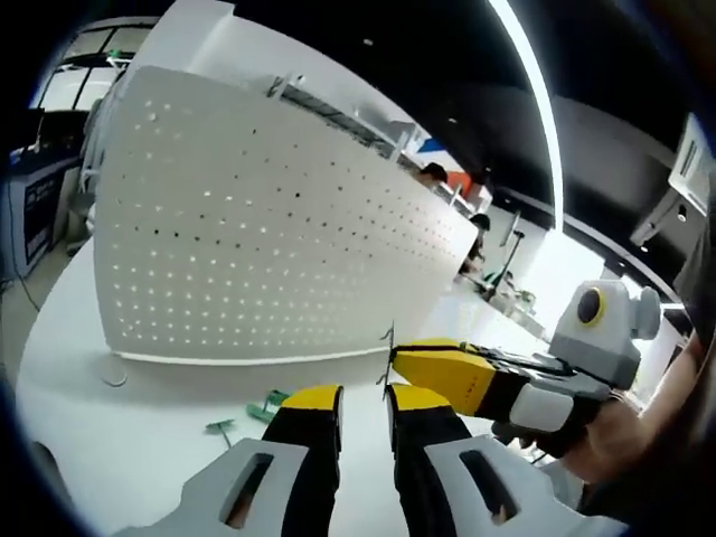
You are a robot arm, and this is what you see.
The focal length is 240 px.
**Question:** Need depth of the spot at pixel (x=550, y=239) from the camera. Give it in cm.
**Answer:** 416.3

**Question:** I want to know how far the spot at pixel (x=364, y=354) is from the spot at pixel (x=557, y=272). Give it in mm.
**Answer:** 5478

